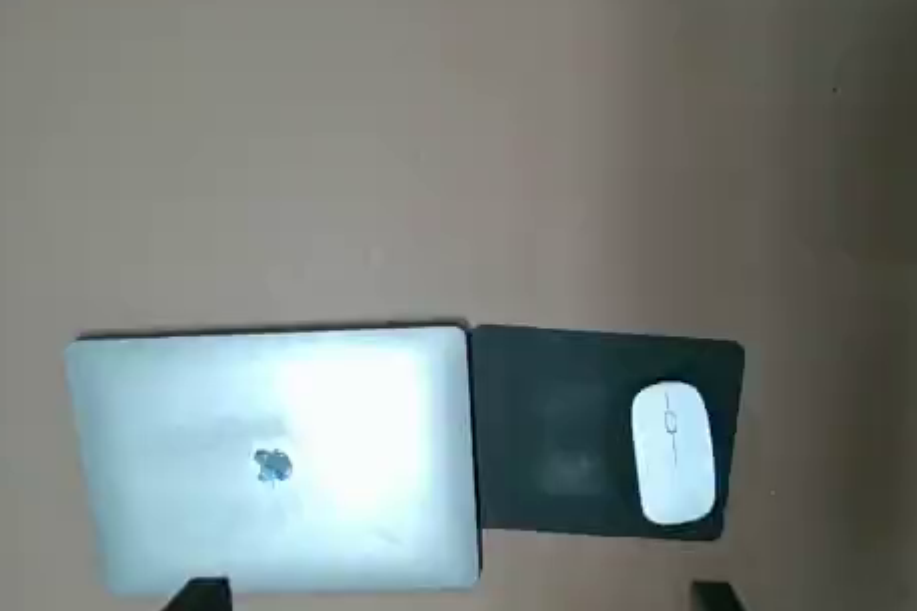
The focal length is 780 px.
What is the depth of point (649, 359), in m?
0.588
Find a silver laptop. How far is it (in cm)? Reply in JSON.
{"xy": [289, 459], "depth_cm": 59.7}
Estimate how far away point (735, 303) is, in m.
0.580
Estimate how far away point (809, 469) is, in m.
0.606
